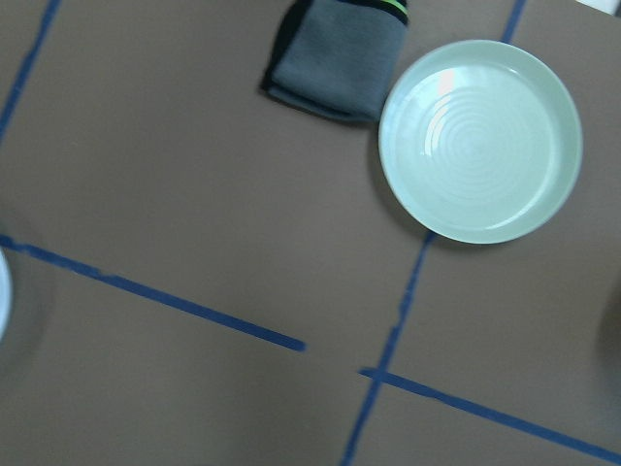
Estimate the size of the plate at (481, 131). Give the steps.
True size: about 19.2 cm
Opposite edges: (480, 40), (480, 243)
Size in the image = 243 - 40 = 203 px
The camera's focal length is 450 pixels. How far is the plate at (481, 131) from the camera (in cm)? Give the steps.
Distance from the camera = focal length * true size / size in the image = 450 * 19.2 / 203 = 42.6 cm
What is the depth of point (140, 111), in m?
0.41
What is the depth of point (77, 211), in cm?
40.2
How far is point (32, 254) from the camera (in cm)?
39.7
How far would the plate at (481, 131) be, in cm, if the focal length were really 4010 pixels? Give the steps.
Distance from the camera = focal length * true size / size in the image = 4010 * 19.2 / 203 = 379.3 cm
